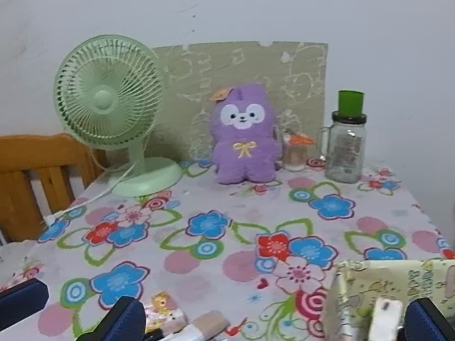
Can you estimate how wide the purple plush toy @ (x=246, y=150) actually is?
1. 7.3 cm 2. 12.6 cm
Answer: 2.
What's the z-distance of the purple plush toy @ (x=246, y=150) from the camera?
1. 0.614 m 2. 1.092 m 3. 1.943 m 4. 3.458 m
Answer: 1.
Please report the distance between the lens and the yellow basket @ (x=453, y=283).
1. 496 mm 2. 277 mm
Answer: 2.
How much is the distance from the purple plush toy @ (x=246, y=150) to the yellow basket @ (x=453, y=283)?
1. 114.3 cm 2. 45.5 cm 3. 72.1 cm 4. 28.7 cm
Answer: 2.
